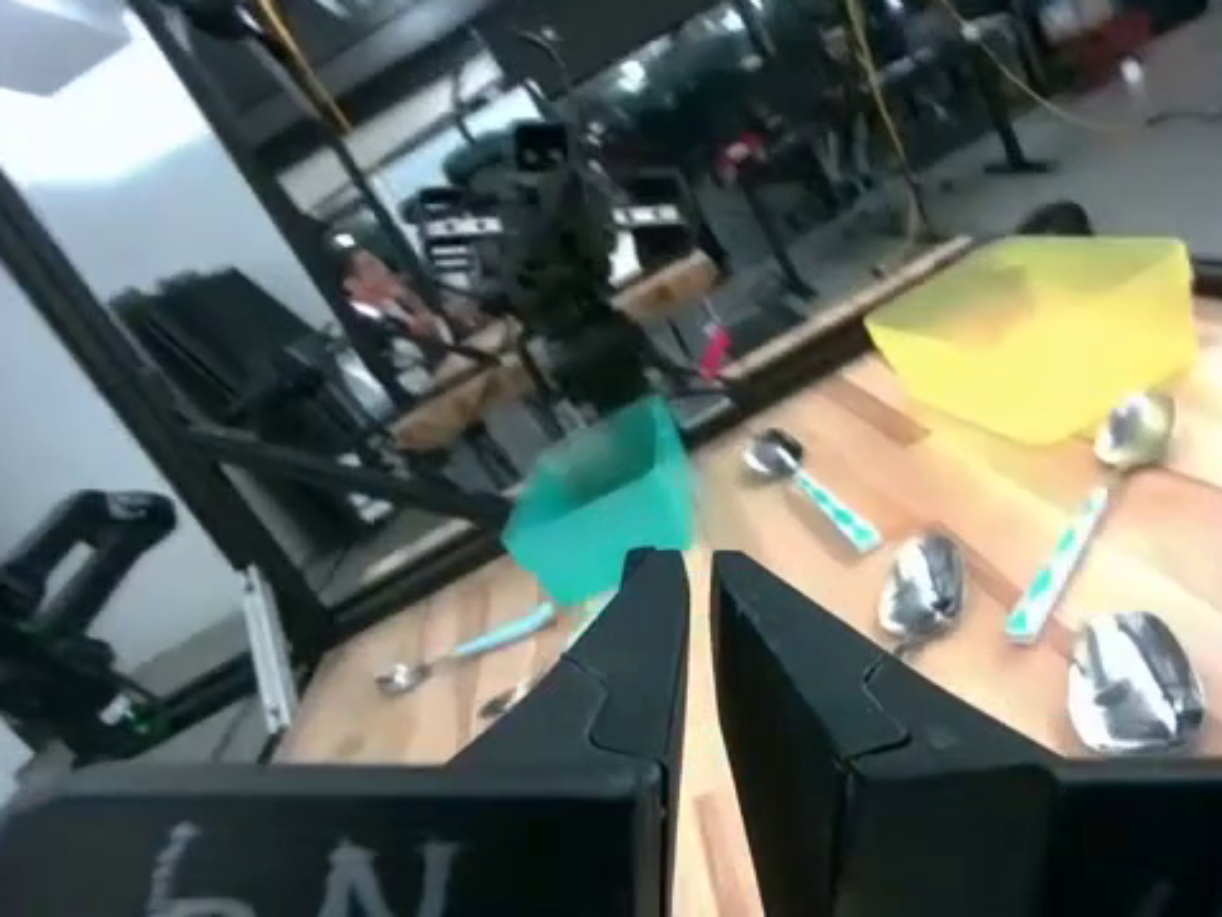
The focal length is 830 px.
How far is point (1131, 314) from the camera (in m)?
0.439
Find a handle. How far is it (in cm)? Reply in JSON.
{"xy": [1027, 622], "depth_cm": 34.6}
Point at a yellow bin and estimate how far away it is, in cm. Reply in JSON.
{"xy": [1050, 329], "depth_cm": 43.3}
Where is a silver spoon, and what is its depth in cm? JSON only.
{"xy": [1134, 436], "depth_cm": 40.6}
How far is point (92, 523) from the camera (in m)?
0.914
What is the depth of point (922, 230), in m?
4.081
